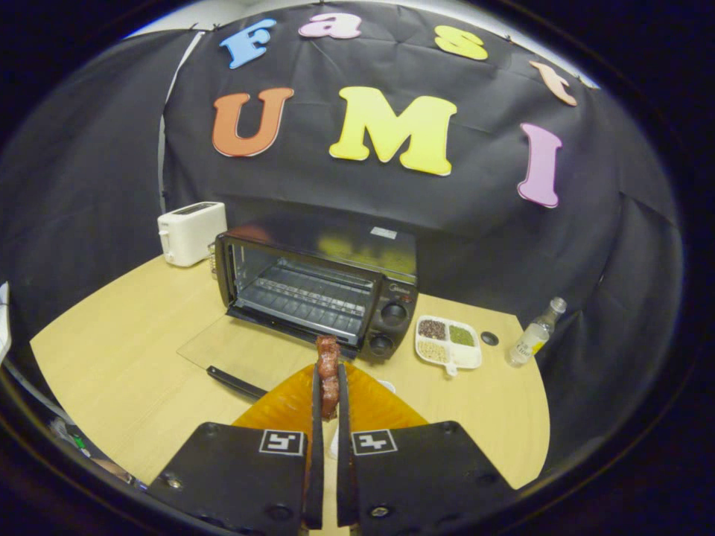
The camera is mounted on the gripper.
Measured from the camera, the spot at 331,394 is 10.9 cm away.
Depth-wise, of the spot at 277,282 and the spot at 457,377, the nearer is the spot at 457,377.
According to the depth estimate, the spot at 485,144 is 53.6 cm from the camera.
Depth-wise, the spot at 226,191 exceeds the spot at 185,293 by 24.6 cm.
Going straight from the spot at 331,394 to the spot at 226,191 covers 85.4 cm.
